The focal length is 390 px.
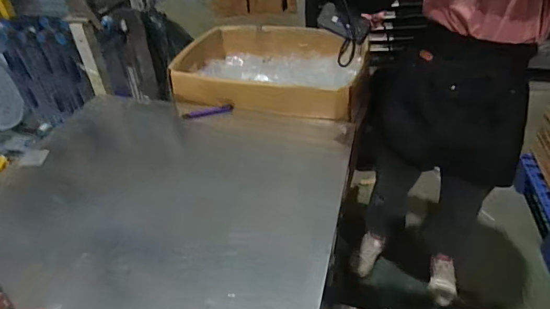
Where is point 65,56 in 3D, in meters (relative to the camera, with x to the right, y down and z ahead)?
(-0.825, -0.388, 1.515)

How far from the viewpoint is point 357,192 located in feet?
6.579

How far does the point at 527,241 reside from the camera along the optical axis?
1.762 m

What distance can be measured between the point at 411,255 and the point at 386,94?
0.781 metres

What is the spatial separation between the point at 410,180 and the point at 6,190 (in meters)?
1.205

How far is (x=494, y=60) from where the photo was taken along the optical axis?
990mm

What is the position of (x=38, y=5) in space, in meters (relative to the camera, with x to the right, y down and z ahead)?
(-0.862, -0.544, 1.404)

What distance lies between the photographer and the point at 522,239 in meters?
1.802

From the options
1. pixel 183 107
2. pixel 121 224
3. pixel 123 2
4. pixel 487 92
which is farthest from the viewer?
pixel 123 2

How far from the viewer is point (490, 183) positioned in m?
1.170

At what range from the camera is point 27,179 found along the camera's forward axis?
946mm

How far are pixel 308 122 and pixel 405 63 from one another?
0.338 m

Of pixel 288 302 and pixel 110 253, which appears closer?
pixel 288 302

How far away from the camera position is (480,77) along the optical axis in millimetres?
1023

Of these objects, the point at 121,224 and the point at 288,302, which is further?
the point at 121,224

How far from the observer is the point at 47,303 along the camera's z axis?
635mm

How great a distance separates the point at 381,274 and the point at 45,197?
1.265 m

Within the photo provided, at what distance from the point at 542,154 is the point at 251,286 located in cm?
174.8

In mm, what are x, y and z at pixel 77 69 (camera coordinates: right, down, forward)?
(-785, -340, 1532)

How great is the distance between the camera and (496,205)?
188.2cm

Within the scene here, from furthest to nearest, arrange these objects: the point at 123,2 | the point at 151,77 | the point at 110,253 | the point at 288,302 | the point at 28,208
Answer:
the point at 151,77, the point at 123,2, the point at 28,208, the point at 110,253, the point at 288,302

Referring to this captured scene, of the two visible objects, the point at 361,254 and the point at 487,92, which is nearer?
the point at 487,92

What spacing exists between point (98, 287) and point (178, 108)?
2.226 ft
